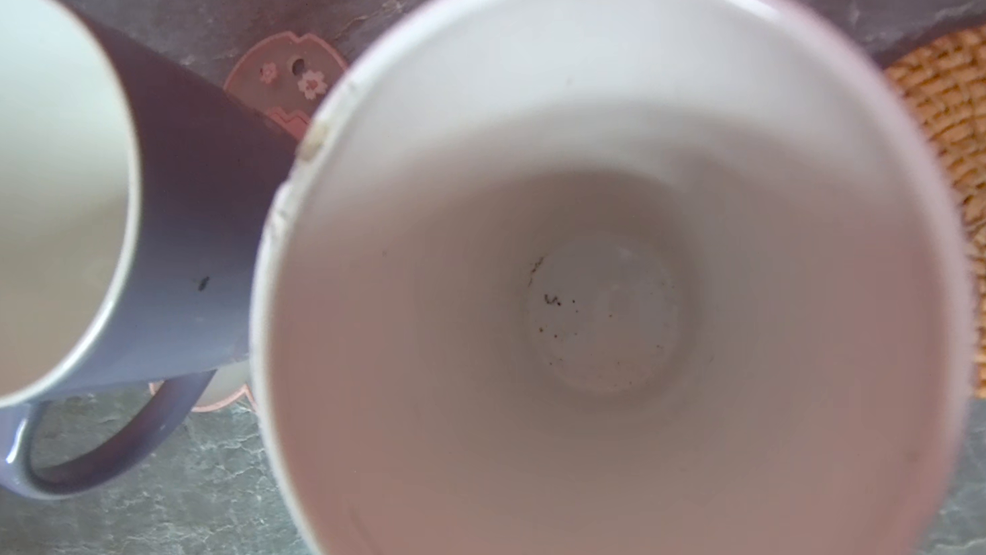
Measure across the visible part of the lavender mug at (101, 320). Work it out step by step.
True size ≈ 12.3 cm
Opposite edges: (101, 25), (101, 483)
Size in pixels = 483 - 25 = 458 px
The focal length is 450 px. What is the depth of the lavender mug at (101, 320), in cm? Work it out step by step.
Depth = focal length × true size / size in pixels = 450 × 12.3 / 458 = 12.1 cm
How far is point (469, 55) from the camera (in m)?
0.057
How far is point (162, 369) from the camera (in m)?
0.117
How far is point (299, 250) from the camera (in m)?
0.059
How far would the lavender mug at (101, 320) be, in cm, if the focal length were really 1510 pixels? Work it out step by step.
Depth = focal length × true size / size in pixels = 1510 × 12.3 / 458 = 40.6 cm
